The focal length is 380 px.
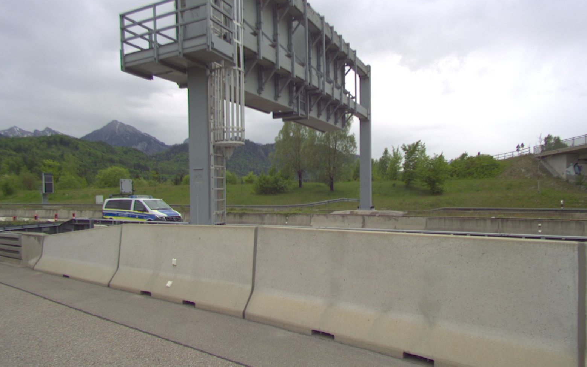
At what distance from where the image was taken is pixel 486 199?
134 ft

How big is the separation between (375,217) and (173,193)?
5057 centimetres

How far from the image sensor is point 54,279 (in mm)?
7807

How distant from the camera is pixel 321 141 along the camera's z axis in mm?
49925

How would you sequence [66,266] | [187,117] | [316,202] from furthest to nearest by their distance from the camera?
[316,202] → [187,117] → [66,266]

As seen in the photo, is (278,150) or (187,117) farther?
(278,150)

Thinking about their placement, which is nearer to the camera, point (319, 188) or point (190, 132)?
point (190, 132)

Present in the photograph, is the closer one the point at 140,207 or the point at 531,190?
the point at 140,207

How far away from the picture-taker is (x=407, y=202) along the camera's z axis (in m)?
40.7

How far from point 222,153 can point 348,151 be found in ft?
135

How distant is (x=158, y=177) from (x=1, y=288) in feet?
206

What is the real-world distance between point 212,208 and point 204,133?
6.94 feet

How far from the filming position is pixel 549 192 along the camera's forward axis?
4196cm

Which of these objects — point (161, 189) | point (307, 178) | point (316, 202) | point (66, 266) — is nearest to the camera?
point (66, 266)

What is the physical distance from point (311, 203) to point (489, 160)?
31846mm

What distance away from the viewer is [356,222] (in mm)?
22357

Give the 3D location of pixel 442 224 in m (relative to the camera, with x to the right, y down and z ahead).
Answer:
(8.05, 2.14, 20.17)

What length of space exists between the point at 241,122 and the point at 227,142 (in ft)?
2.34

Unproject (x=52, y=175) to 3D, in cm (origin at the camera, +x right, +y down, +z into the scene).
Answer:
(-4671, -153, 7336)

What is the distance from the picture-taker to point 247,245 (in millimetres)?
5040

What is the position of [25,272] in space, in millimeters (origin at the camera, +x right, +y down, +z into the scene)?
(-6256, 2018, 8753)

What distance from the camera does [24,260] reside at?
387 inches

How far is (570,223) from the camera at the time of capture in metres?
17.7
